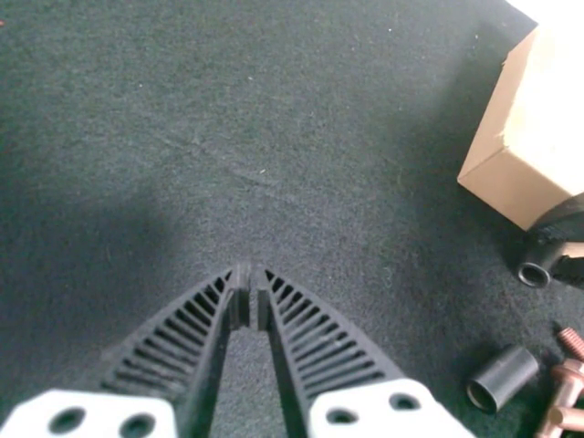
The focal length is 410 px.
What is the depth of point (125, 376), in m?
0.08
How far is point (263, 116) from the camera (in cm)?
21.4
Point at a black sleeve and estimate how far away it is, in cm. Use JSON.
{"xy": [501, 379], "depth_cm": 18.5}
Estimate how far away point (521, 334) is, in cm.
21.2
